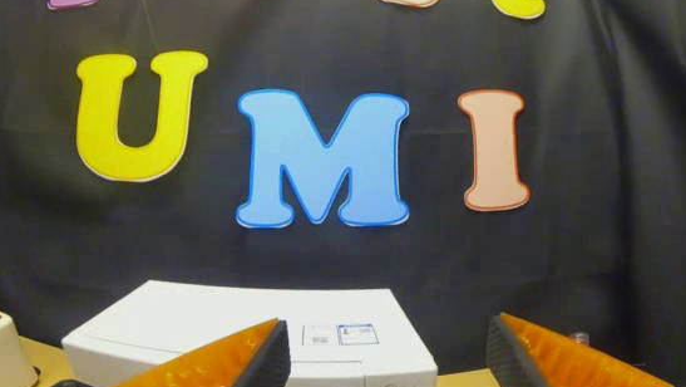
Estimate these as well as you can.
Q1. Tell me if the spot at pixel (x=108, y=18) is beyond 200 cm from the camera. Yes or no?
A1. No.

Q2. Tell me if the spot at pixel (x=626, y=264) is beyond 50 cm from the camera. Yes or no?
A2. Yes.

Q3. Tell me if the spot at pixel (x=644, y=182) is beyond 97 cm from the camera. Yes or no?
A3. No.

Q4. Tell me if the spot at pixel (x=557, y=0) is beyond 50 cm from the camera. Yes or no?
A4. Yes.

Q5. Tell me if the spot at pixel (x=215, y=67) is beyond 200 cm from the camera. Yes or no?
A5. No.

Q6. Tell me if the spot at pixel (x=543, y=319) is beyond 100 cm from the camera. Yes or no?
A6. No.

Q7. What distance is the spot at pixel (x=508, y=195) from the camera at?
A7. 82.7 cm.

